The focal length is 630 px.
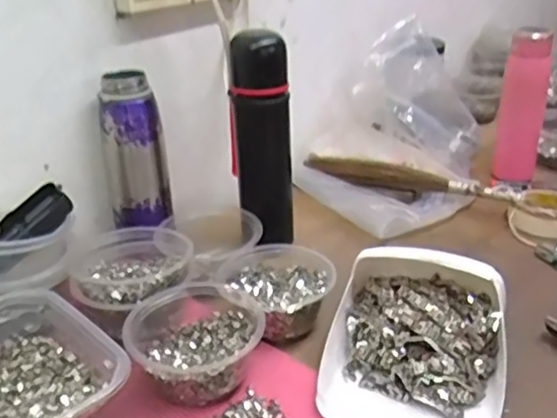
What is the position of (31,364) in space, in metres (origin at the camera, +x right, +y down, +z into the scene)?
(-0.209, 0.132, 0.545)

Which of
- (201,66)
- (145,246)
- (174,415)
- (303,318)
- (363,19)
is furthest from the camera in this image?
(363,19)

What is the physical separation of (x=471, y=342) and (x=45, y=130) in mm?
476

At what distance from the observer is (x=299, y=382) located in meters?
0.55

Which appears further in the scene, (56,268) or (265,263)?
(265,263)

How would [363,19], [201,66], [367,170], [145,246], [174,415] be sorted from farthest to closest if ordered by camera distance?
1. [363,19]
2. [367,170]
3. [201,66]
4. [145,246]
5. [174,415]

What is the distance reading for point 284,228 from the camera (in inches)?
29.33

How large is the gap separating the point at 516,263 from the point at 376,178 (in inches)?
9.19

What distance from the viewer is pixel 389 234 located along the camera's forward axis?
2.520ft

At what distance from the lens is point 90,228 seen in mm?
755

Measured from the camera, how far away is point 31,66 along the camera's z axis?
0.64 meters

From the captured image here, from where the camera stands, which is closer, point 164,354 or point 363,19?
point 164,354

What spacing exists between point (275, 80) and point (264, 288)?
219mm

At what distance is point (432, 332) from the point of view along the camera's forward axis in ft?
1.80

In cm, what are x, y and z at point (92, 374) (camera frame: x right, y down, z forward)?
(-14.7, 13.1, 50.7)

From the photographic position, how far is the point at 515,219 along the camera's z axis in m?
0.80

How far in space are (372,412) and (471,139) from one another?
2.015 feet

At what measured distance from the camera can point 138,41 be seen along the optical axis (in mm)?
730

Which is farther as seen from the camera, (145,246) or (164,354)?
(145,246)

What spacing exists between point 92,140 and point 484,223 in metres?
0.50

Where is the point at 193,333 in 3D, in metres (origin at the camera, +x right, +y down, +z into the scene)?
(-0.078, 0.116, 0.588)

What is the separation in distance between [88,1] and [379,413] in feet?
1.67

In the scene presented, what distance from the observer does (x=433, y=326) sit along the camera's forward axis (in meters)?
0.55
